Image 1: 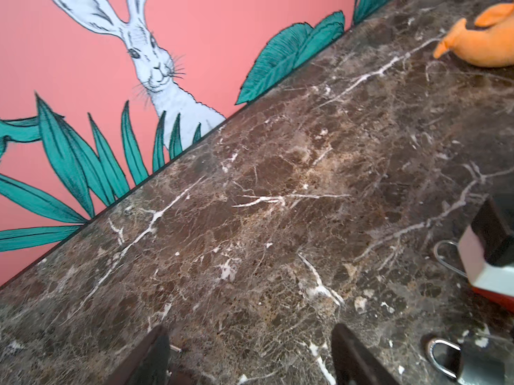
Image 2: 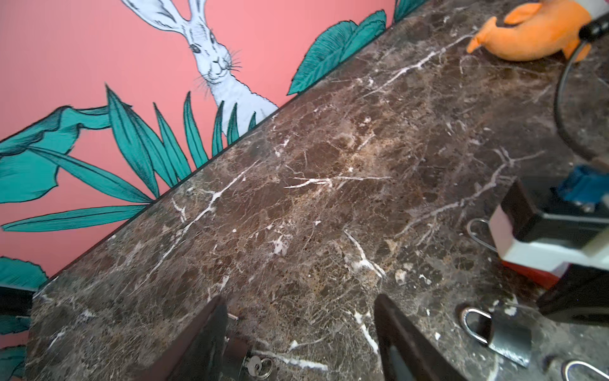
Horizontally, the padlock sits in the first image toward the right.
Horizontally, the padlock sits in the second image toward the right.
